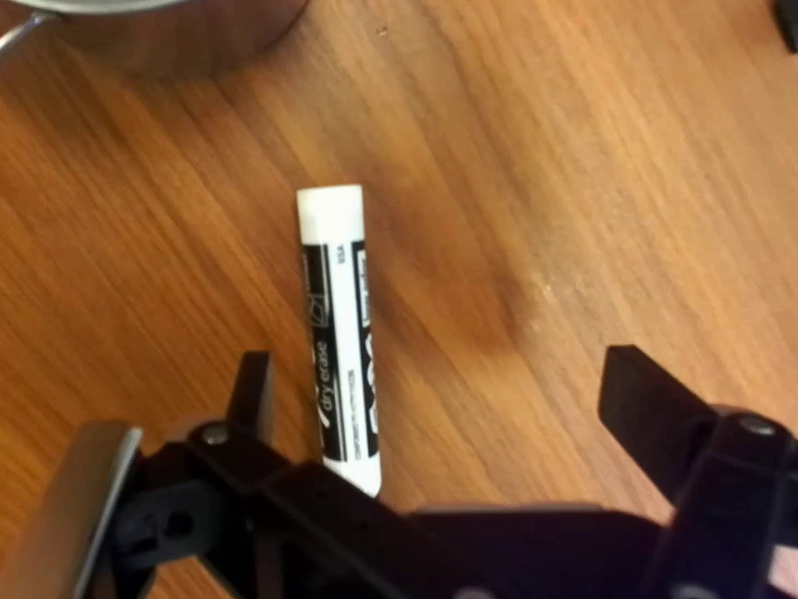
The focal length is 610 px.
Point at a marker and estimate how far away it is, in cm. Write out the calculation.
Location: (328, 205)
Opposite edges: (311, 344), (371, 339)
Span in the image = sqrt((371 - 311)^2 + (344 - 339)^2) = 60 px
True span ≈ 1.7 cm
Depth = focal length * true span / span in the image = 610 * 1.7 / 60 = 17.3 cm
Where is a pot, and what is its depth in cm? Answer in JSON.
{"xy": [165, 38], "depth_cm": 13.9}
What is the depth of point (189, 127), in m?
0.179
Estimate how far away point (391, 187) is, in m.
0.184
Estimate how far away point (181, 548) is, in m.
0.105
